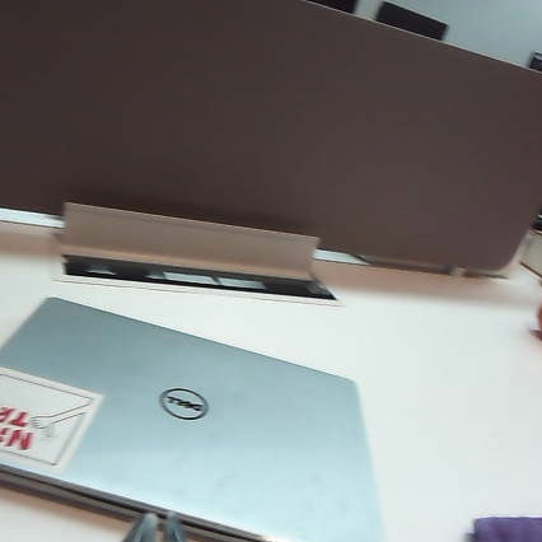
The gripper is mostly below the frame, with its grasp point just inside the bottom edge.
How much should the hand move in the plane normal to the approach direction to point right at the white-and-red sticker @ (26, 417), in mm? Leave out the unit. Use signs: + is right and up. (-132, -199)
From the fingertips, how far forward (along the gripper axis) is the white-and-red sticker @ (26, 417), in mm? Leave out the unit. 267
